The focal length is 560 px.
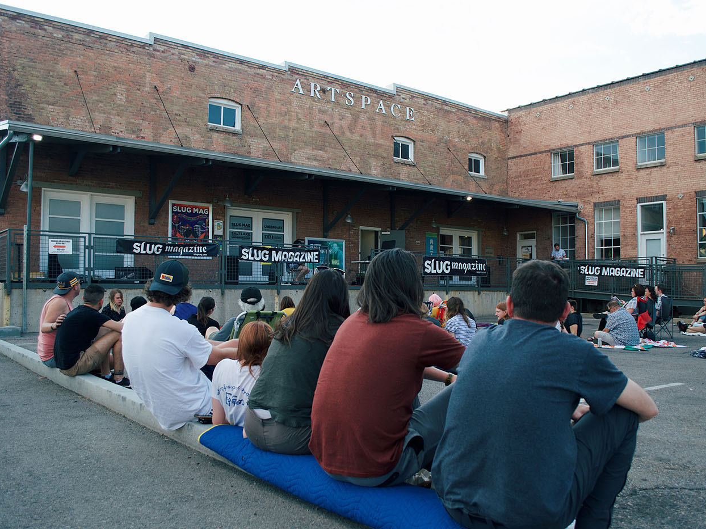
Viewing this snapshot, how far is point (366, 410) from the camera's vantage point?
8.49 ft

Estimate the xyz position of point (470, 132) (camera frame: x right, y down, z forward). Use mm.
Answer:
(4939, -5568, 23496)

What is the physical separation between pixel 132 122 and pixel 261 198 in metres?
4.17

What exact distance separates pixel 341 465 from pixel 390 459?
25 centimetres

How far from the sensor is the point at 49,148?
14.2m

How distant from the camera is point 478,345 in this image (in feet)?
7.32

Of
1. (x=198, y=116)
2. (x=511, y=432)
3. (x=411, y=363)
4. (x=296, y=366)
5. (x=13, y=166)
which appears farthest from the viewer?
(x=198, y=116)

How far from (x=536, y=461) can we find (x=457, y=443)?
30 cm

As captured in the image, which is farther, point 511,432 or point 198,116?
point 198,116

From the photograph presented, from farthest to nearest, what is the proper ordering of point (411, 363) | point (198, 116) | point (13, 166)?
point (198, 116) > point (13, 166) > point (411, 363)

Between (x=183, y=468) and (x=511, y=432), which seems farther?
(x=183, y=468)

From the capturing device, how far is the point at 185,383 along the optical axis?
4.00 metres

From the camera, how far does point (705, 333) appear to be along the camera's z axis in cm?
1213

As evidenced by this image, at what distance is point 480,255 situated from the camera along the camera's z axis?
2311 centimetres

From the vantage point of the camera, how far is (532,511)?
201cm

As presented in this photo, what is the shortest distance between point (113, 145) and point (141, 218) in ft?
8.78

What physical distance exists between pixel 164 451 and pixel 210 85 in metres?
15.1

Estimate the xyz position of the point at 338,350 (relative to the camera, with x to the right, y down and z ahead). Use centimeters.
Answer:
(-7, 42, 273)

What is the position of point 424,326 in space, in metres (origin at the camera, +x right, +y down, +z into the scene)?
(0.33, 0.29, 2.60)

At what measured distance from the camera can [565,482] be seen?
6.69 feet

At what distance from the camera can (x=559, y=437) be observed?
2.03 metres

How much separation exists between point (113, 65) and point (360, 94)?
27.6 ft

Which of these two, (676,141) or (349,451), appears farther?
(676,141)
